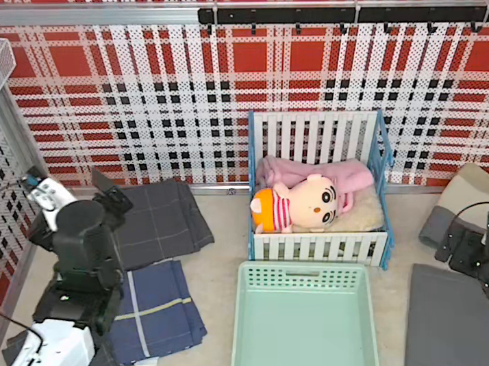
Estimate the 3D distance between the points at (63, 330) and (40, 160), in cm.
79.2
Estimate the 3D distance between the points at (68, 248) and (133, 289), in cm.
48.6
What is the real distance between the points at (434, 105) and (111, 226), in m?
0.772
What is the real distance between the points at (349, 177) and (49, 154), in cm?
71.3
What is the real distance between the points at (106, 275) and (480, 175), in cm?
94.7
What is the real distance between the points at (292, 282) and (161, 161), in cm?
46.9
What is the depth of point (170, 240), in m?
1.116
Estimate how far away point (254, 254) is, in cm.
104.8
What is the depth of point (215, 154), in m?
1.233
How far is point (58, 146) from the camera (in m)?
1.188
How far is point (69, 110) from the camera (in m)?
1.111
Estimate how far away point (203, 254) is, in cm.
110.6
